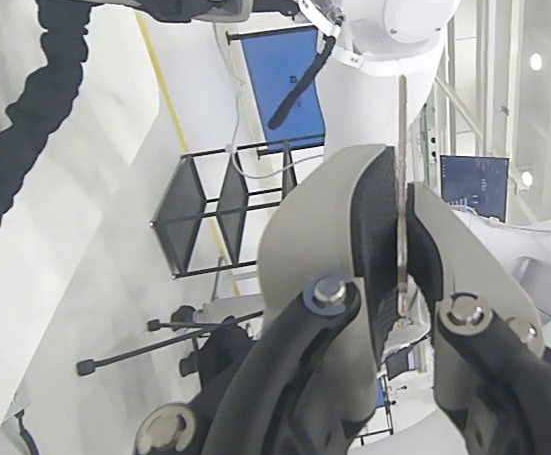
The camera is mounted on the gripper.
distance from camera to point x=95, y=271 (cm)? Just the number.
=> 196.0
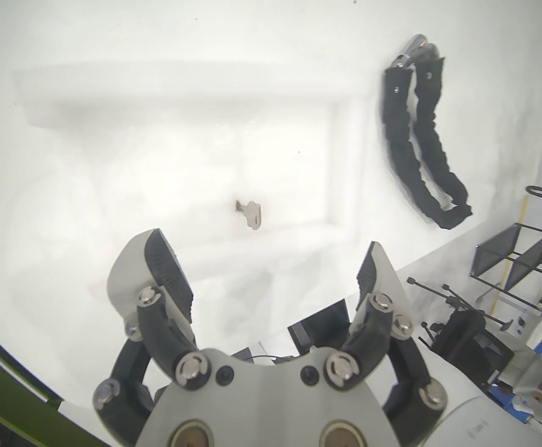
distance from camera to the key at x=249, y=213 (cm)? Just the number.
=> 19.3
